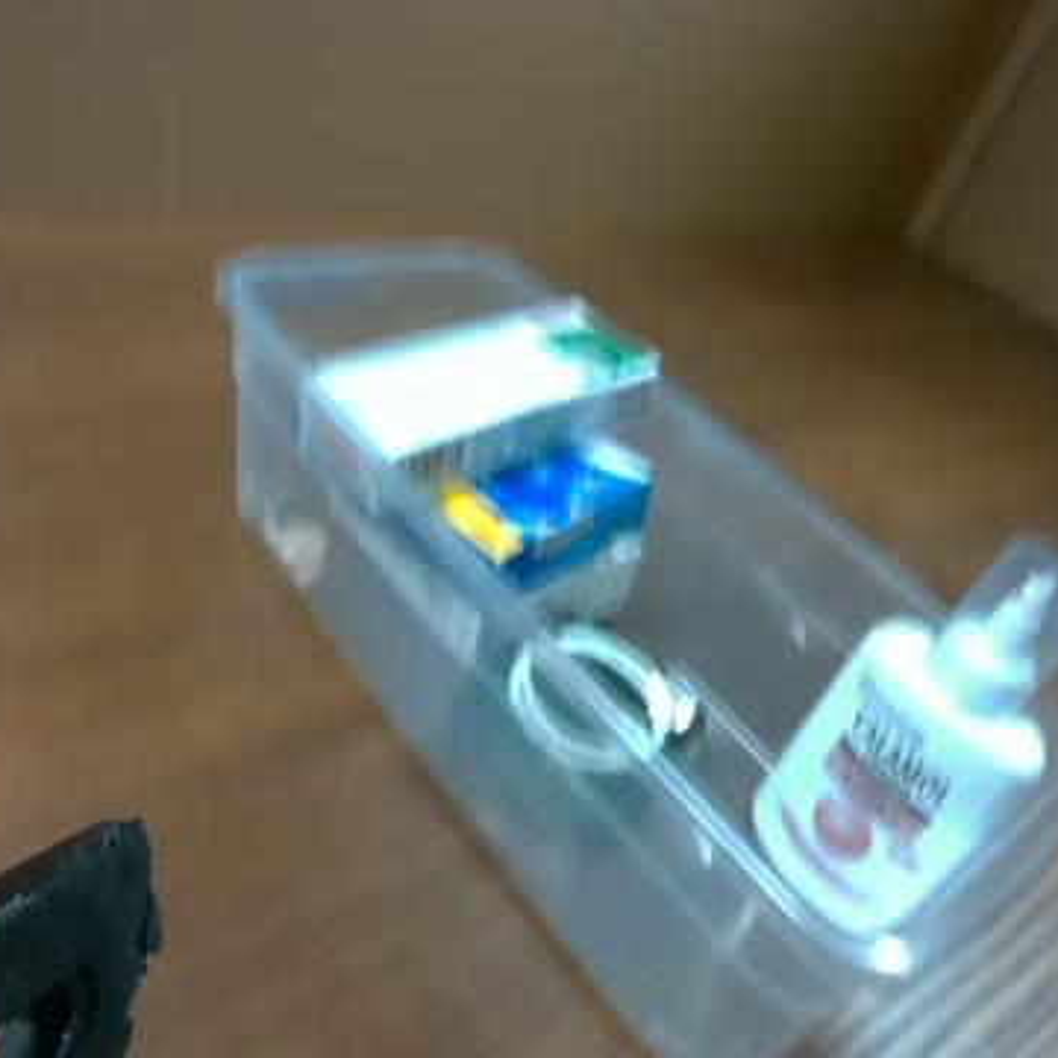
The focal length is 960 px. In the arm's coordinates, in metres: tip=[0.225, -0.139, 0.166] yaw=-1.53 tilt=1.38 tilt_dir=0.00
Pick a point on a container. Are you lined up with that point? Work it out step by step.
Container: at (718, 965)
Spot straight below the gripper: below the image
Offset right in the image ≈ 0.055 m
Offset up in the image ≈ 0.066 m
Image right, in the arm's axes = (cos(yaw), sin(yaw)) = (cos(-1.53), sin(-1.53)) = (0.041, -0.999)
Image up, in the arm's axes = (-sin(yaw), cos(yaw)) = (0.999, 0.041)
Move = offset right × image right + offset up × image up = 0.055 × (0.041, -0.999) + 0.066 × (0.999, 0.041) = (0.068, -0.052) m
Target = tip + move = (0.225, -0.139) + (0.068, -0.052) = (0.293, -0.191) m
Length of the move = √(0.068² + (-0.052)²) = 0.086 m
Lined up (within 0.02 m)? 0.086 ≥ 0.02, so no
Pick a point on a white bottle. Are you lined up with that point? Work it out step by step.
White bottle: at (900, 765)
Spot straight below the gripper: below the image
Offset right in the image ≈ 0.110 m
Offset up in the image ≈ 0.127 m
Image right, in the arm's axes = (cos(yaw), sin(yaw)) = (cos(-1.53), sin(-1.53)) = (0.041, -0.999)
Image up, in the arm's axes = (-sin(yaw), cos(yaw)) = (0.999, 0.041)
Move = offset right × image right + offset up × image up = 0.110 × (0.041, -0.999) + 0.127 × (0.999, 0.041) = (0.131, -0.105) m
Target = tip + move = (0.225, -0.139) + (0.131, -0.105) = (0.356, -0.244) m
Length of the move = √(0.131² + (-0.105)²) = 0.168 m
Lined up (within 0.02 m)? 0.168 ≥ 0.02, so no
